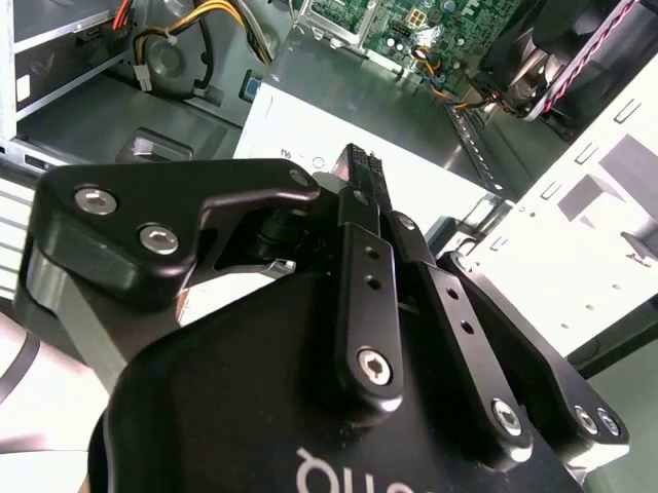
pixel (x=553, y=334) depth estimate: 527 mm
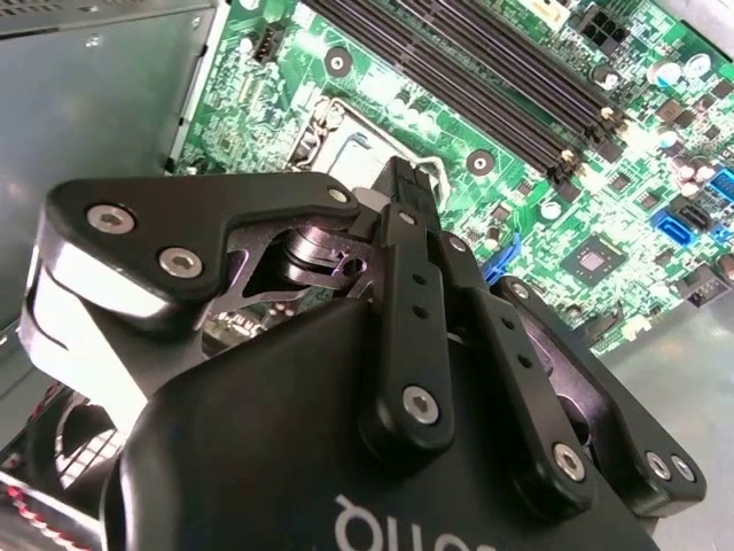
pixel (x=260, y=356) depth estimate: 71 mm
